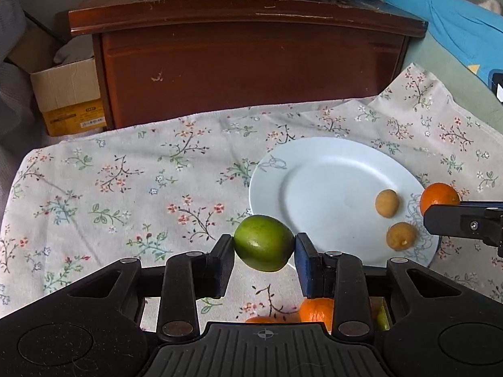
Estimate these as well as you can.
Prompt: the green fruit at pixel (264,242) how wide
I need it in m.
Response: Roughly 0.029 metres

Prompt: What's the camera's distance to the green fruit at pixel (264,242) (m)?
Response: Roughly 0.140 metres

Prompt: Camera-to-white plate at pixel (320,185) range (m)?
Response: Roughly 0.323 metres

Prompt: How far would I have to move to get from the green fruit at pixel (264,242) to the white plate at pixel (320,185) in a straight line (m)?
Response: Roughly 0.193 metres

